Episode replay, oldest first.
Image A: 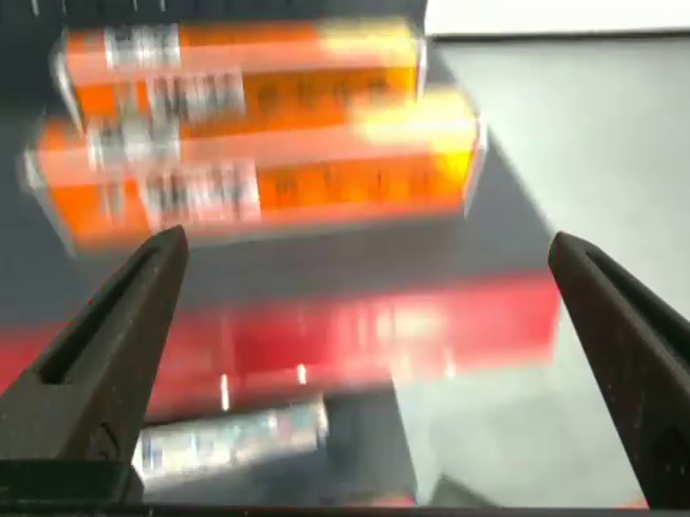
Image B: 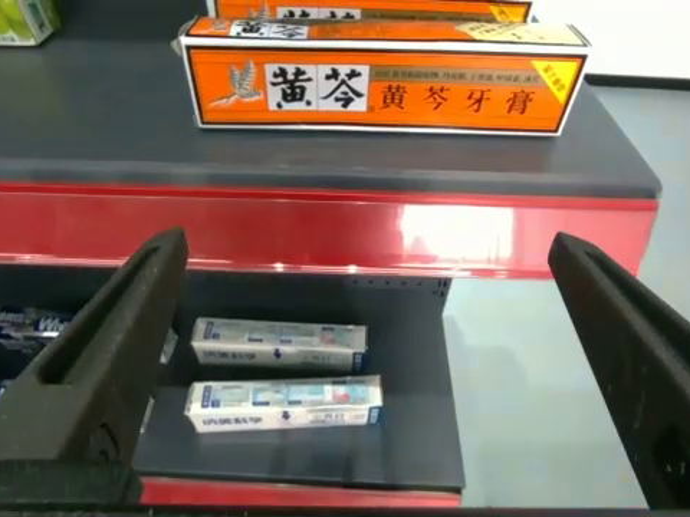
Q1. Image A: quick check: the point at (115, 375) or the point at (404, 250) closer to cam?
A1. The point at (115, 375)

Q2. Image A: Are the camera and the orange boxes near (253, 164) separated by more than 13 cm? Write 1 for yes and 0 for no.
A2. 1

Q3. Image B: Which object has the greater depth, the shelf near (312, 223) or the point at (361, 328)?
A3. The point at (361, 328)

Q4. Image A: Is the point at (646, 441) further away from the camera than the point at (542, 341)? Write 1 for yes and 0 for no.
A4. 0

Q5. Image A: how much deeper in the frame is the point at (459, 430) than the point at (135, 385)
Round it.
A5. Approx. 124 cm

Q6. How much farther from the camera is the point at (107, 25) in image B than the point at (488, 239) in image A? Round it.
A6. 13 cm

